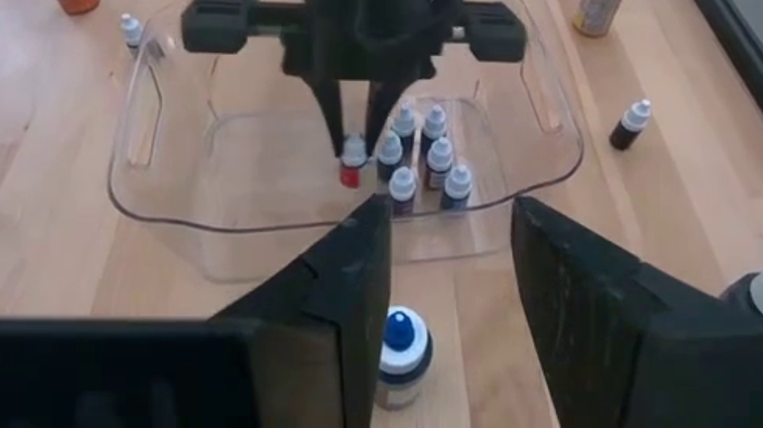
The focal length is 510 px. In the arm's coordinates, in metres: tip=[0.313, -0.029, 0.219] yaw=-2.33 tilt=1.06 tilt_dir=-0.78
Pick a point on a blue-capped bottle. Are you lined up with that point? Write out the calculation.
Blue-capped bottle: at (399, 354)
Where the gripper would land if it went straight down: below the image
Gap right in the image ≈ -0.007 m
Gap up in the image ≈ 0.019 m
Image right, in the arm's axes = (cos(yaw), sin(yaw)) = (cos(-2.33), sin(-2.33)) = (-0.688, -0.725)
Image up, in the arm's axes = (-sin(yaw), cos(yaw)) = (0.725, -0.688)
Move = gap right × image right + gap up × image up = -0.007 × (-0.688, -0.725) + 0.019 × (0.725, -0.688) = (0.019, -0.008) m
New position = tip + move = (0.313, -0.029) + (0.019, -0.008) = (0.332, -0.037) m
Length of the move = √(0.019² + (-0.008)²) = 0.021 m
Lined up (within 0.02 m)? 0.021 ≥ 0.02, so no
